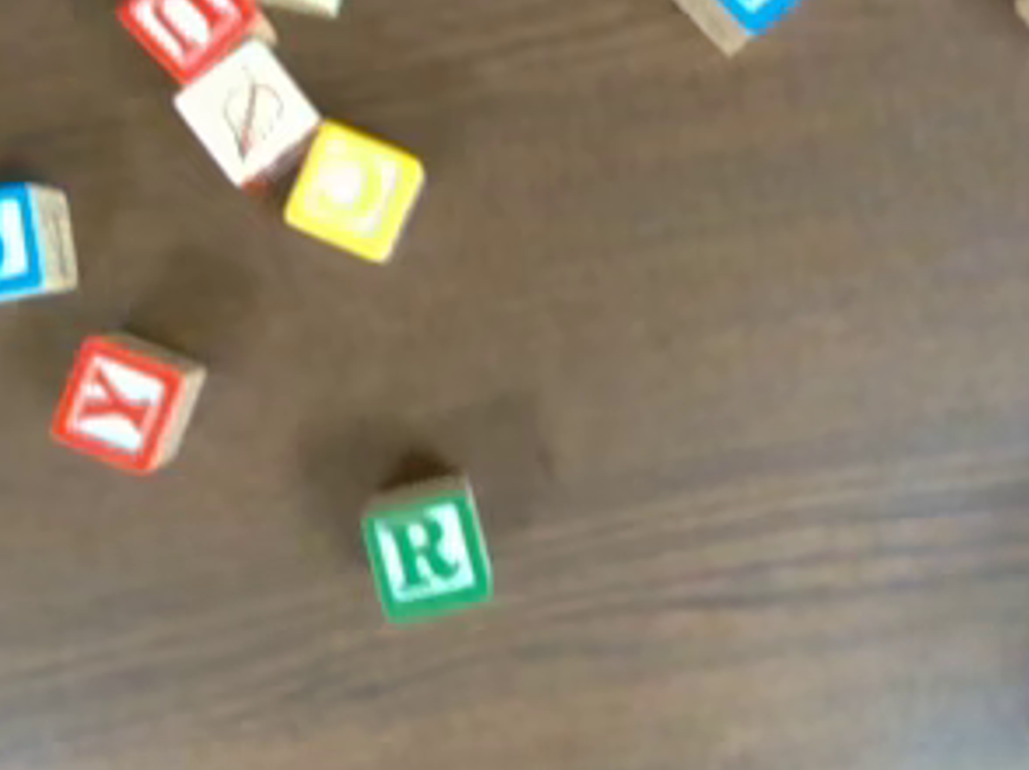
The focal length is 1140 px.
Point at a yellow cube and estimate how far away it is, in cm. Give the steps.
Position in the image: (358, 183)
Opposite edges: (304, 171), (407, 214)
Size in the image = √((407 - 304)² + (214 - 171)²) = 112 px
Physical size ≈ 3.1 cm
Distance from the camera = focal length × physical size / size in the image = 1140 × 3.1 / 112 = 31.6 cm
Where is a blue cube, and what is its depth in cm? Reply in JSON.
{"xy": [1, 232], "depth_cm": 32.0}
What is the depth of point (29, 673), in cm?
34.7
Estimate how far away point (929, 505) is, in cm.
33.3
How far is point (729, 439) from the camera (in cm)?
33.7
